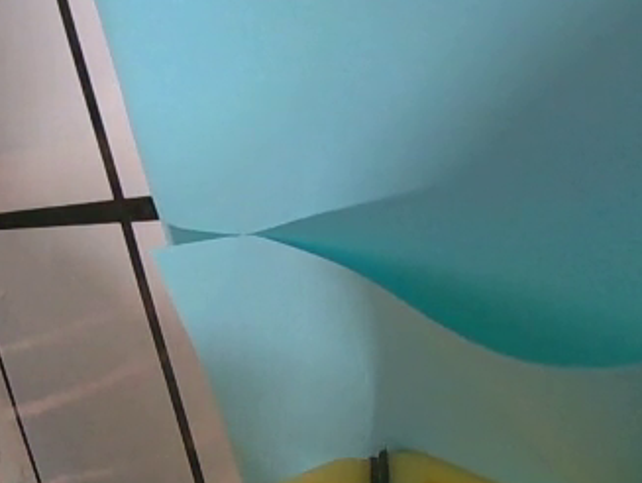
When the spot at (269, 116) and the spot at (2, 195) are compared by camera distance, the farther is the spot at (2, 195).
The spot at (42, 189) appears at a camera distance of 6.1 inches.
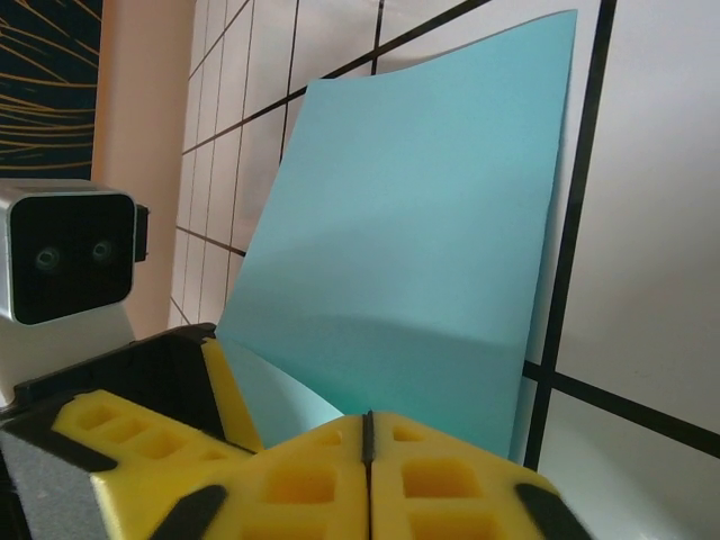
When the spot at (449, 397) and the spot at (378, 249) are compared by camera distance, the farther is the spot at (378, 249).
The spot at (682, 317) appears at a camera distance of 3.2 inches.
